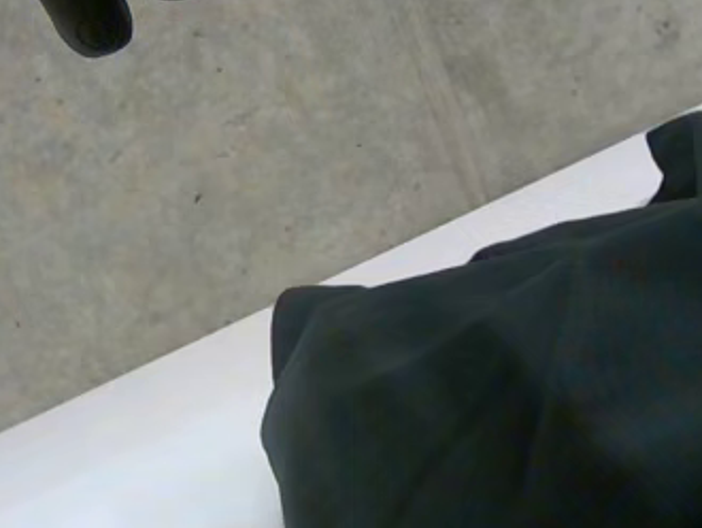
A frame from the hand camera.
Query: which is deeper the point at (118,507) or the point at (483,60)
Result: The point at (483,60)
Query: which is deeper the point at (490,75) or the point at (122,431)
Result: The point at (490,75)
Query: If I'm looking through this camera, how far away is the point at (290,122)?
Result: About 25.4 in
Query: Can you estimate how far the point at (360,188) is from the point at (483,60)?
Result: About 5.7 in
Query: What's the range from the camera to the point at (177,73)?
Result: About 24.4 in
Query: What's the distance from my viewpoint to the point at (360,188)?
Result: About 26.2 in
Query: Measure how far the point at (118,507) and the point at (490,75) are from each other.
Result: About 17.0 in
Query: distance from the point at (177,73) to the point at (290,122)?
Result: About 3.5 in
